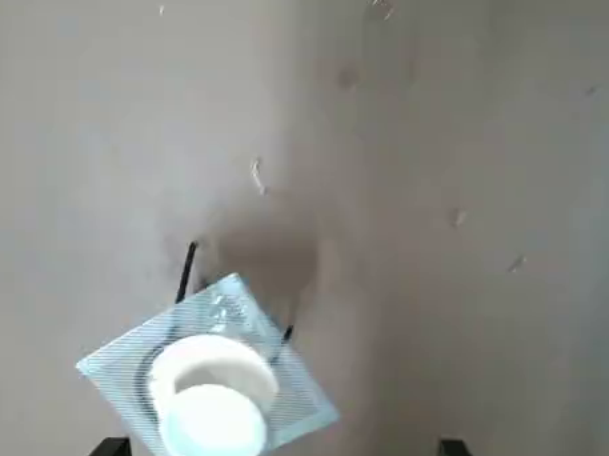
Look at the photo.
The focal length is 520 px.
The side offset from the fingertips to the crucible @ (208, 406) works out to 6.3 cm left.
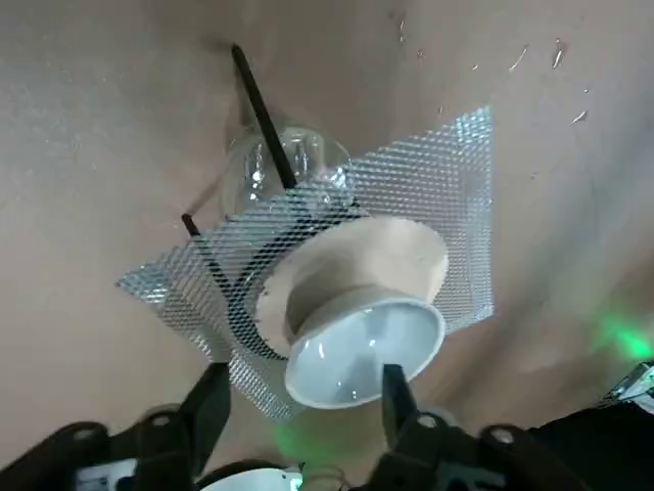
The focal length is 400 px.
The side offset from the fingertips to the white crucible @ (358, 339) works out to 2.0 cm right.
